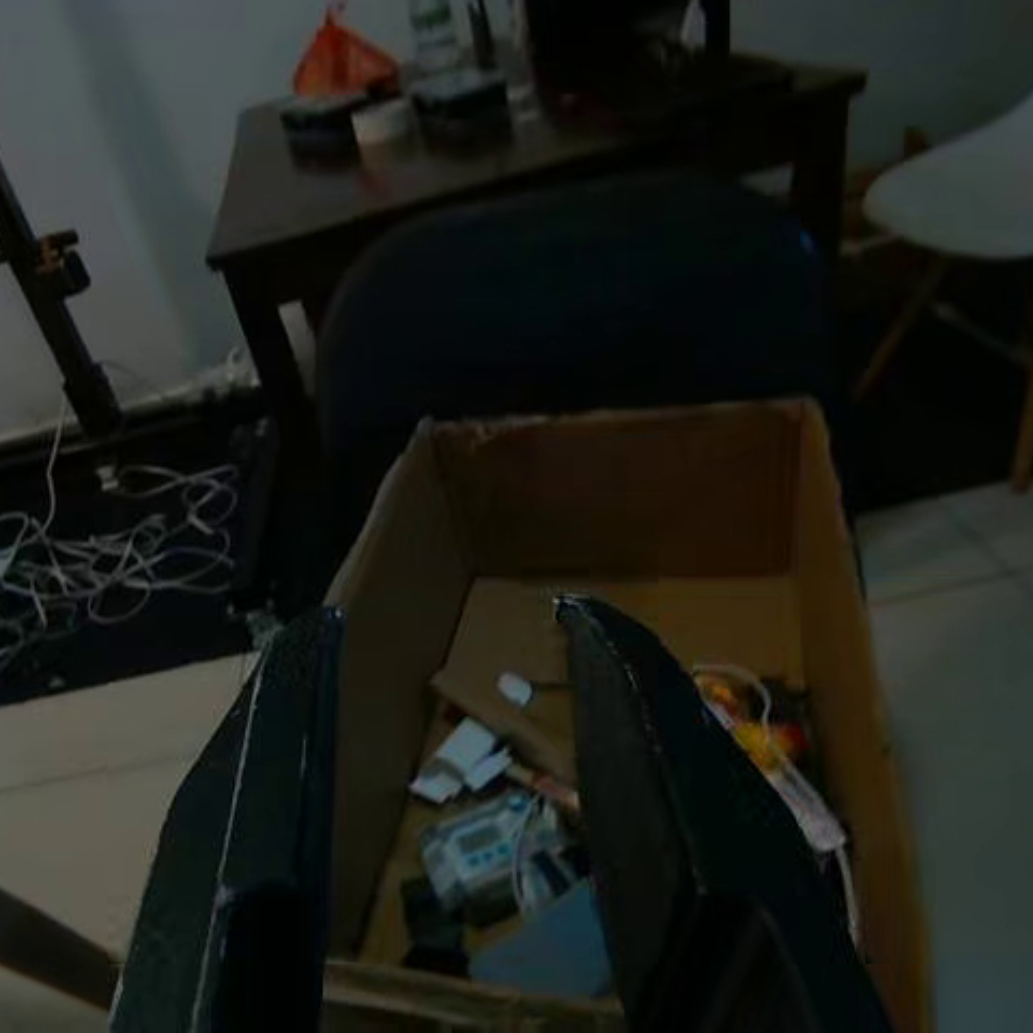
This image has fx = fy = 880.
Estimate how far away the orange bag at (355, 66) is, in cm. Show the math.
Physical span ≈ 15.9 cm
Edge pixels: (311, 44), (395, 87)
Apparent span = sqrt((395 - 311)^2 + (87 - 44)^2) = 94 px
Depth = focal length * physical span / apparent span = 880 * 15.9 / 94 = 148.9 cm
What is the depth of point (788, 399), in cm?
64.9
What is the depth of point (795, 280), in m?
0.645
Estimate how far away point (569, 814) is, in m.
0.567
